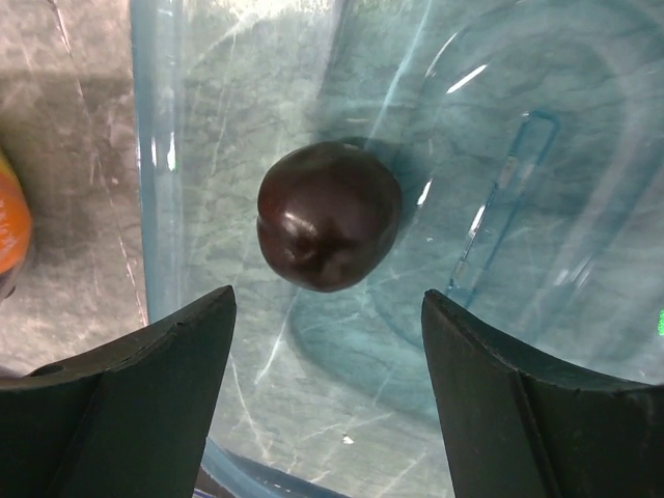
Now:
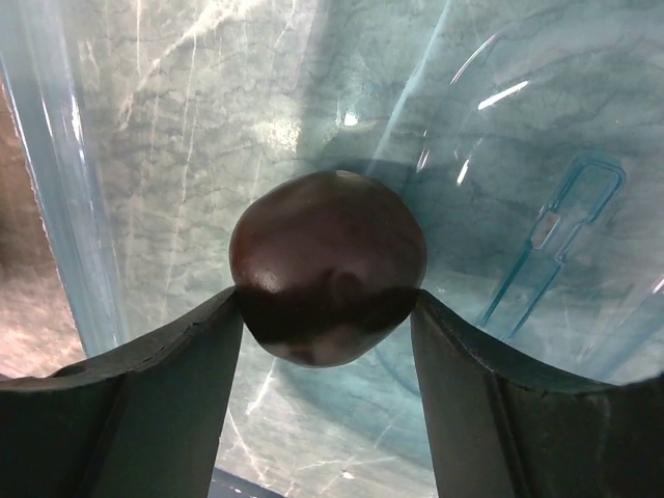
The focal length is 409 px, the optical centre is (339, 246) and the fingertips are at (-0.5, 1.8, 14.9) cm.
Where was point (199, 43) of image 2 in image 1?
[238, 39]
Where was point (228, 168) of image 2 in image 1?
[254, 143]
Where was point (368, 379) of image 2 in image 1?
[368, 332]
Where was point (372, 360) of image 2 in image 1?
[372, 313]
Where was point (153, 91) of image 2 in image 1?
[196, 80]
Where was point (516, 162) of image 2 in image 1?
[483, 124]
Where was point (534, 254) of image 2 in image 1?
[499, 199]
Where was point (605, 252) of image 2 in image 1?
[554, 195]
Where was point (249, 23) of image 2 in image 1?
[279, 22]
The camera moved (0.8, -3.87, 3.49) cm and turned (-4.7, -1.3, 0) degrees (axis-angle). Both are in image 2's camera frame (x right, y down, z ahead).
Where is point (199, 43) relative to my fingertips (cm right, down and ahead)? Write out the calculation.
Same point in image 1: (238, 39)
Lens distortion: small
Without the rotation = (238, 39) rotated by (4.7, 1.3, 0) degrees = (243, -4)
Parallax in y = -4 - 43 = -47 px
Pixels from centre = -4 - 246 = -250 px
Depth = (focal length · move down - pixels from centre · move ahead) / parallax = (409 · (-3.87) - (-250) · 3.49) / (-47) = (-1582.83 - (-872.5)) / (-47) = -710.33 / (-47) = 15.1 cm
Right of the camera = (x - centre x) · depth / focal length = (199 - 339) · 15.1 / 409 = -5.2 cm
Down from the camera = (y - centre y) · depth / focal length = (43 - 246) · 15.1 / 409 = -7.5 cm
Offset = (right, down, depth) - fingertips = (-5.2, -7.5, 15.1) - (-0.5, 1.8, 14.9) = (-4.7, -9.3, 0.2) cm
Between the fingers? no
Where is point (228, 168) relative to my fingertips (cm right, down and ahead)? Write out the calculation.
Same point in image 1: (254, 143)
Lens distortion: small
Without the rotation = (254, 143) rotated by (4.7, 1.3, 0) degrees = (262, 107)
Parallax in y = 107 - 168 = -61 px
Pixels from centre = 107 - 246 = -139 px
Depth = (focal length · move down - pixels from centre · move ahead) / parallax = (409 · (-3.87) - (-139) · 3.49) / (-61) = (-1582.83 - (-485.11)) / (-61) = -1097.72 / (-61) = 18.0 cm
Right of the camera = (x - centre x) · depth / focal length = (228 - 339) · 18.0 / 409 = -4.9 cm
Down from the camera = (y - centre y) · depth / focal length = (168 - 246) · 18.0 / 409 = -3.4 cm
Offset = (right, down, depth) - fingertips = (-4.9, -3.4, 18.0) - (-0.5, 1.8, 14.9) = (-4.4, -5.2, 3.1) cm
Between the fingers? no
